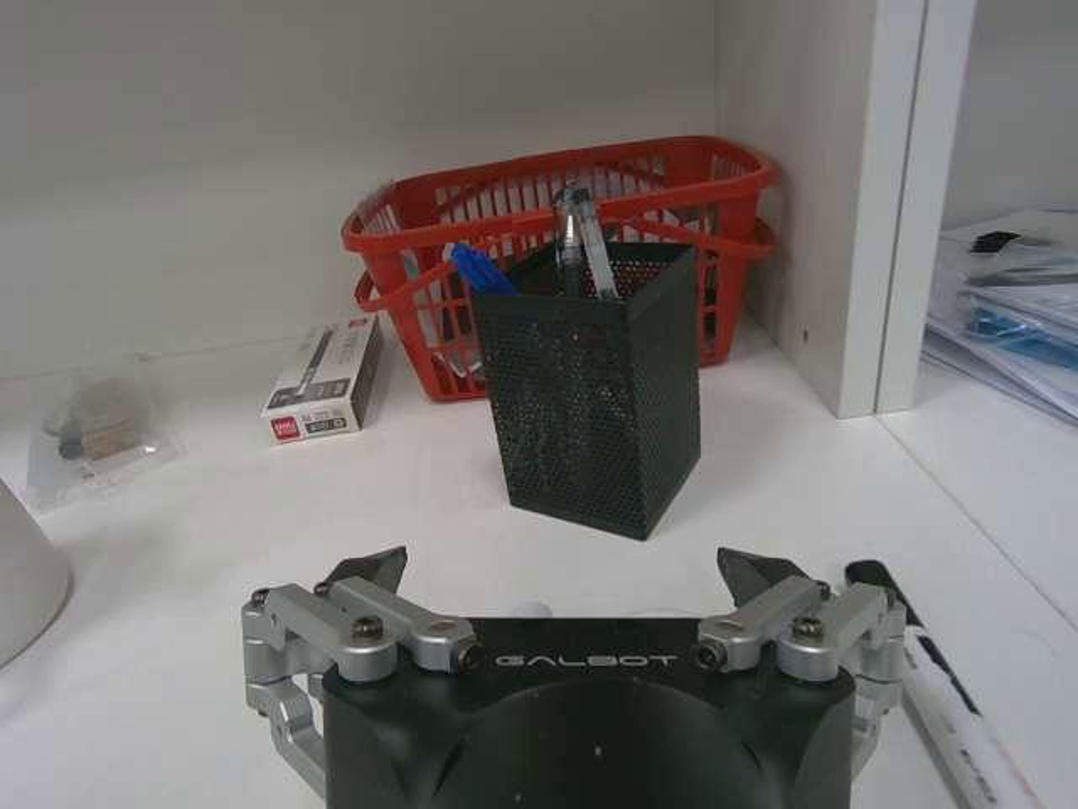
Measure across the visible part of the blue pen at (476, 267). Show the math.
Real span ≈ 2.6 cm
Endpoints: (457, 243), (498, 294)
Span in the image = √((498 − 457)² + (294 − 243)²) = 65 px
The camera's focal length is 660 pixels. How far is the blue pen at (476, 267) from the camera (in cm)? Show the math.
Depth = focal length × real span ÷ span in the image = 660 × 2.6 ÷ 65 = 26.4 cm
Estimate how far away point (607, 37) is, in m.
0.462
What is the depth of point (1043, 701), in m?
0.197
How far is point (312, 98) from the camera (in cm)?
47.6
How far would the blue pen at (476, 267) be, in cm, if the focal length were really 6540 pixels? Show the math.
Depth = focal length × real span ÷ span in the image = 6540 × 2.6 ÷ 65 = 261.6 cm
